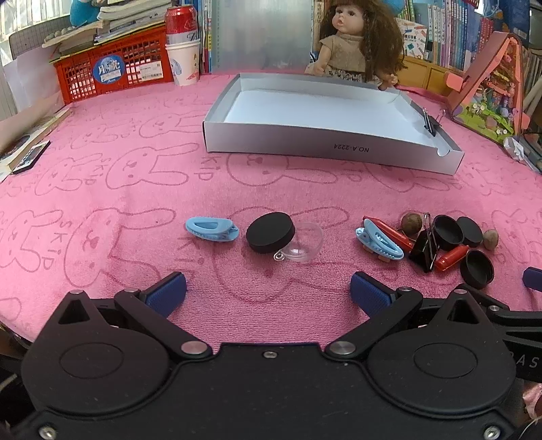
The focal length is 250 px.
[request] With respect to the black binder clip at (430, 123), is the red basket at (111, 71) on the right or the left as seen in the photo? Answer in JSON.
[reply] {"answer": "left"}
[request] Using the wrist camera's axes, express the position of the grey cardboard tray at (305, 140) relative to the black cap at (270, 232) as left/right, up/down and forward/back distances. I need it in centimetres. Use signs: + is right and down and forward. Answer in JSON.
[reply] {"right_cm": 3.4, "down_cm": -8.5, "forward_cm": 7.3}
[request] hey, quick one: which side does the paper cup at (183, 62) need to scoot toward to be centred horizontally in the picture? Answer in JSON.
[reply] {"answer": "right"}
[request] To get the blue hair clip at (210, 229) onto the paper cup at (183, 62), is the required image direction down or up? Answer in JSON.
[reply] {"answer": "up"}
